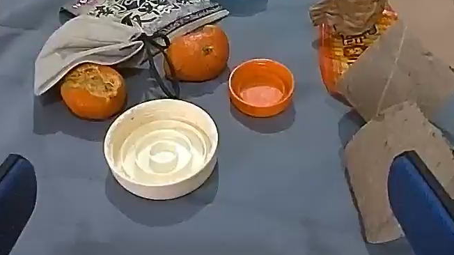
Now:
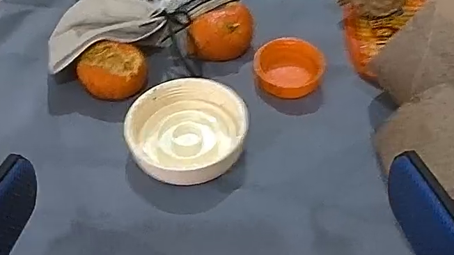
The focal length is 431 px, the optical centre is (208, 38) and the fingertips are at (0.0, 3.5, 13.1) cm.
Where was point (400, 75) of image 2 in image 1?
[367, 93]
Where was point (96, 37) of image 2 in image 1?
[78, 60]
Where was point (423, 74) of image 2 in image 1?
[389, 92]
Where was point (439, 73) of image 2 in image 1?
[405, 91]
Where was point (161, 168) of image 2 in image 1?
[138, 184]
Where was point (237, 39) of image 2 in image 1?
[212, 61]
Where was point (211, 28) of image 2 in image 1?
[187, 51]
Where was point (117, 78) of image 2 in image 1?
[98, 99]
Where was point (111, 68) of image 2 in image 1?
[92, 90]
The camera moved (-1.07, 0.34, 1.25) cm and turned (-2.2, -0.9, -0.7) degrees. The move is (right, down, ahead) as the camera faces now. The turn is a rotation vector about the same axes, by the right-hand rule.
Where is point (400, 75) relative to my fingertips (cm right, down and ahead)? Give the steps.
In image 1: (367, 93)
Lens distortion: too large to triangulate
Depth ≈ 21.3 cm
Right of the camera ≈ 10.2 cm
Down from the camera ≈ 2.0 cm
From the fingertips = (right, down, depth) - fingertips = (10.2, 2.0, 21.3) - (0.0, 3.5, 13.1) = (10.2, -1.5, 8.2) cm
Would closing now pinch that exact spot? no
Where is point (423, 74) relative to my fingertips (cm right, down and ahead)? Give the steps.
In image 1: (389, 92)
Lens distortion: too large to triangulate
Depth ≈ 20.5 cm
Right of the camera ≈ 11.2 cm
Down from the camera ≈ 1.9 cm
From the fingertips = (right, down, depth) - fingertips = (11.2, 1.9, 20.5) - (0.0, 3.5, 13.1) = (11.2, -1.6, 7.4) cm
Would closing now pinch that exact spot? no
